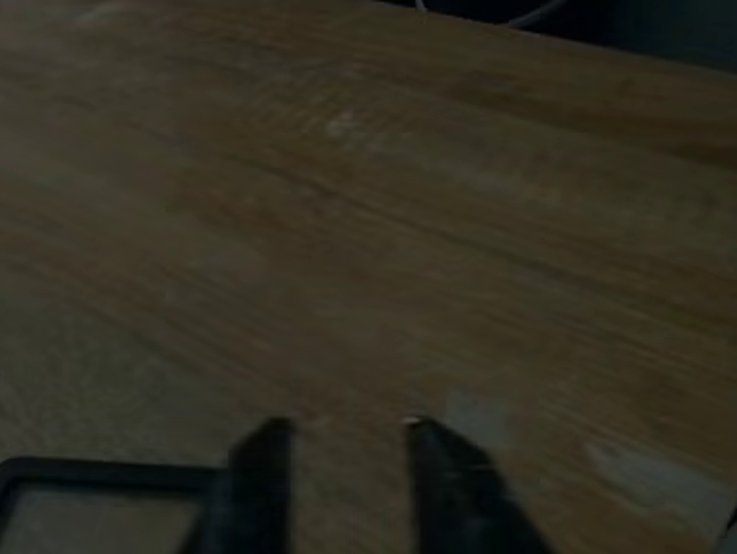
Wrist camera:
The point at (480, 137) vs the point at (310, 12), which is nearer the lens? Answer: Looking at the point at (480, 137) and the point at (310, 12), the camera sits closer to the point at (480, 137).
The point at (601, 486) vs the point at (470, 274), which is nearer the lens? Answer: Looking at the point at (601, 486) and the point at (470, 274), the camera sits closer to the point at (601, 486).
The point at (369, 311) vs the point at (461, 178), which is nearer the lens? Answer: Looking at the point at (369, 311) and the point at (461, 178), the camera sits closer to the point at (369, 311).
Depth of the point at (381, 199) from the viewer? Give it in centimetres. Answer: The distance from the camera to the point at (381, 199) is 29.9 cm.
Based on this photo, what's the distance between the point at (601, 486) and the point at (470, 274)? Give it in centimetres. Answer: Taking depth into account, the point at (601, 486) and the point at (470, 274) are 8.9 cm apart.
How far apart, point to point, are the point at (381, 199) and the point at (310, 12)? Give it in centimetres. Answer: Straight-line distance, the point at (381, 199) to the point at (310, 12): 19.6 cm.
